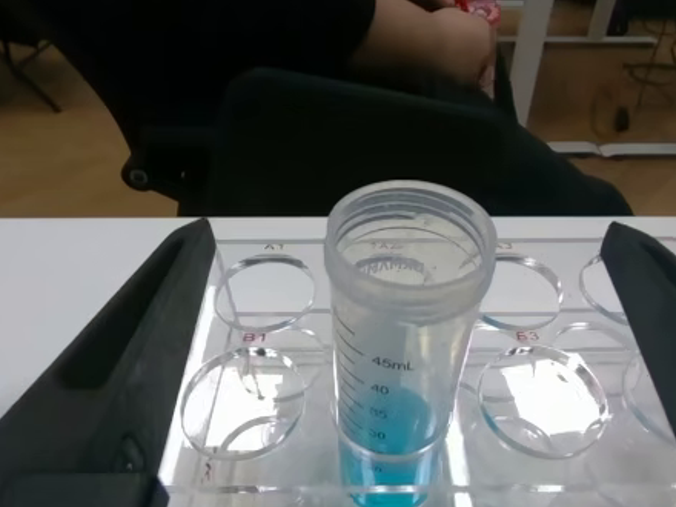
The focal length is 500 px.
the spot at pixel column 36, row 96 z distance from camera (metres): 2.00
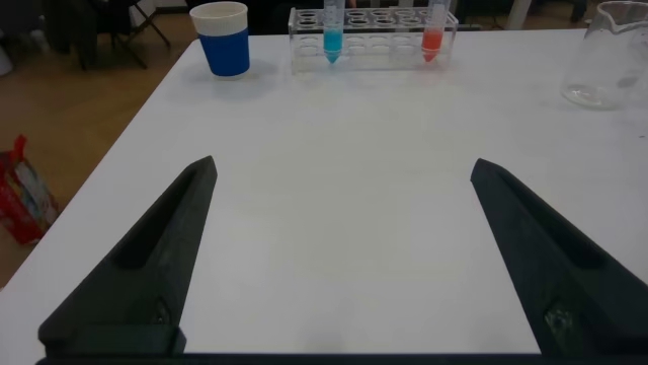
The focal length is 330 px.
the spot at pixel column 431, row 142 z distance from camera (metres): 0.37
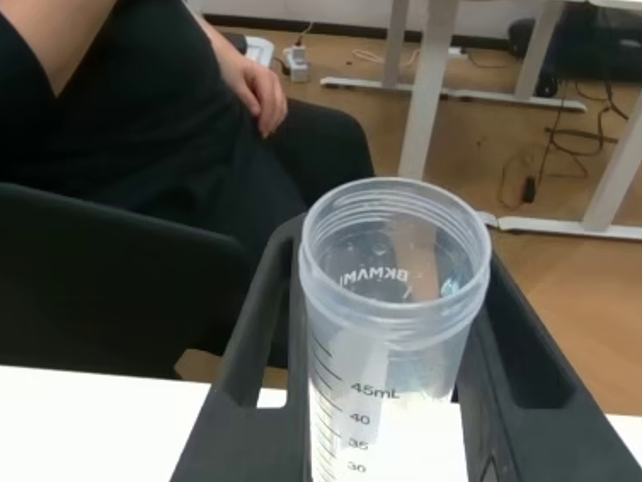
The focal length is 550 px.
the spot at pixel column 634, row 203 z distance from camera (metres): 1.84
